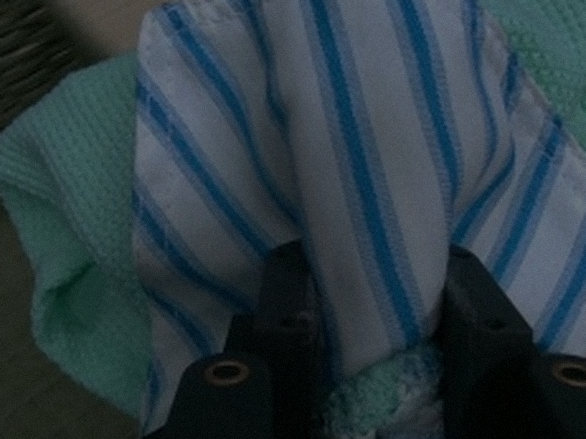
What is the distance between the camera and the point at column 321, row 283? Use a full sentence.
In this image, the depth of the point at column 321, row 283 is roughly 9.0 centimetres.
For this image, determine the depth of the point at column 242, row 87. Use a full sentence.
The range from the camera to the point at column 242, row 87 is 10.3 centimetres.
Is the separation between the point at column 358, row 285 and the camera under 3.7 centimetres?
no
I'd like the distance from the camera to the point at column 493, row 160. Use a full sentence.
As far as I can tell, the point at column 493, row 160 is 9.4 centimetres from the camera.
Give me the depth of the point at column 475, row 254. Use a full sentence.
The point at column 475, row 254 sits 10.5 centimetres from the camera.
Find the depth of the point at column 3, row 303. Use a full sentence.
The distance from the camera to the point at column 3, row 303 is 31.5 centimetres.
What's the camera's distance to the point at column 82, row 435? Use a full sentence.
From the lens, the point at column 82, row 435 is about 27.6 centimetres away.
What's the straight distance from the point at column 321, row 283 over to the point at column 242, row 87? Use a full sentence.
The direct distance between the point at column 321, row 283 and the point at column 242, row 87 works out to 3.9 centimetres.
